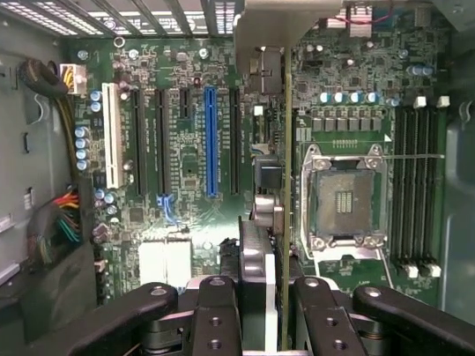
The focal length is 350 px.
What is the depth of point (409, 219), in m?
0.307
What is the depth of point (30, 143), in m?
0.242
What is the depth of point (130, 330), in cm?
8.7
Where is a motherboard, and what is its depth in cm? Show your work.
Pixel: (177, 130)
Opposite edges: (79, 152), (441, 158)
Span in the image = √((441 - 79)² + (158 - 152)²) = 362 px
True span ≈ 31.3 cm
Distance = focal length × true span / span in the image = 350 × 31.3 / 362 = 30.3 cm
